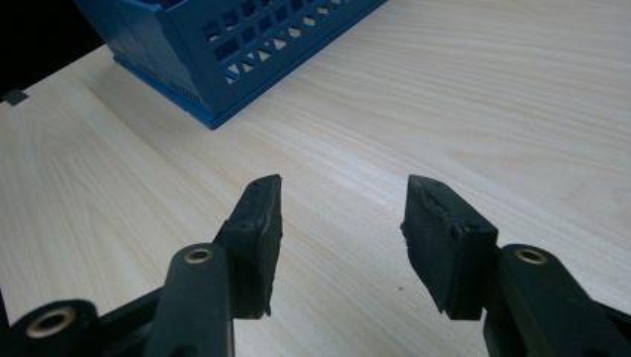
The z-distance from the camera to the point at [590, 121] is 18.4cm.
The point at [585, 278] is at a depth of 13.5cm.
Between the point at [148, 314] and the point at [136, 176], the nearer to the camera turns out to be the point at [148, 314].
